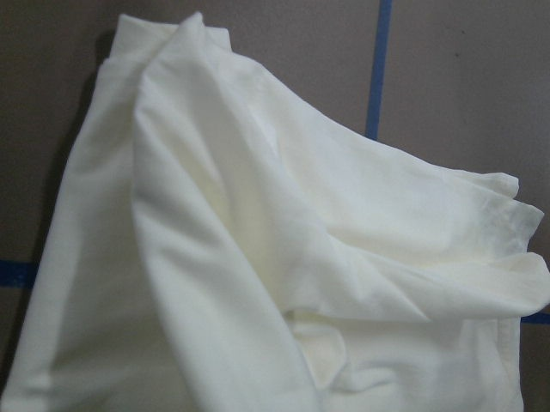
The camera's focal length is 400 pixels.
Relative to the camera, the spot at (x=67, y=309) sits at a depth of 16 cm.
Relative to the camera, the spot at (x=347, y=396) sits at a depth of 22 cm.
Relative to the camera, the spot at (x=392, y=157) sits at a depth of 25 cm.
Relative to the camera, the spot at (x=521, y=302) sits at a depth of 28 cm.
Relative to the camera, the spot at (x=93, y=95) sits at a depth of 17 cm.
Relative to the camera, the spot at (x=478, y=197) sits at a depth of 28 cm.
